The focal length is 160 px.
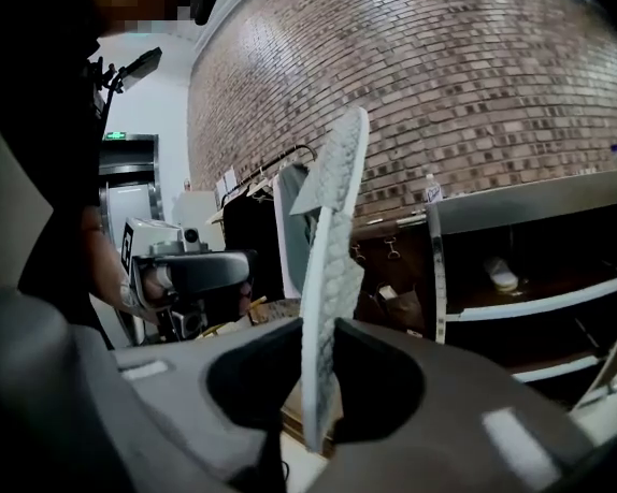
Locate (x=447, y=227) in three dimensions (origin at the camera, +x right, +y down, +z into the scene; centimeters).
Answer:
(30.8, -4.1, 28.8)

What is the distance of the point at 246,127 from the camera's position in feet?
4.138

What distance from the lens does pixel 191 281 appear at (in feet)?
0.399

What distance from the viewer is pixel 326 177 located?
0.360ft

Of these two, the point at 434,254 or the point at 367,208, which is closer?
the point at 434,254

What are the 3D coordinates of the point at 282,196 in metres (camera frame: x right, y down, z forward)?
(-0.102, -0.191, 0.600)

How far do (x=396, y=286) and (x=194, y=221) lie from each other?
2023 millimetres

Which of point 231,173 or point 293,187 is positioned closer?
point 293,187

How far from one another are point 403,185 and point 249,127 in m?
1.386

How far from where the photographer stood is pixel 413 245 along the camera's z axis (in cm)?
37.3

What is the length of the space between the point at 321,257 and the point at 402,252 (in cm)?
38.3

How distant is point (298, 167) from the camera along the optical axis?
721 millimetres

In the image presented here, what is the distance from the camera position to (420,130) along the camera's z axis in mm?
573

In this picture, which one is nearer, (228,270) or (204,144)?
(228,270)

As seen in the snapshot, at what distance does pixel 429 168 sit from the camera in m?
0.604

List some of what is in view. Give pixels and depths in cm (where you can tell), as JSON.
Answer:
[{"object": "slipper", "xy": [329, 245], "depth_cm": 9.9}, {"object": "brown bag", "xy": [396, 271], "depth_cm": 42.3}, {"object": "white shoe", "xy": [501, 275]}]

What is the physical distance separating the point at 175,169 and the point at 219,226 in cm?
152.1

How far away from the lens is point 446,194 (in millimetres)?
588
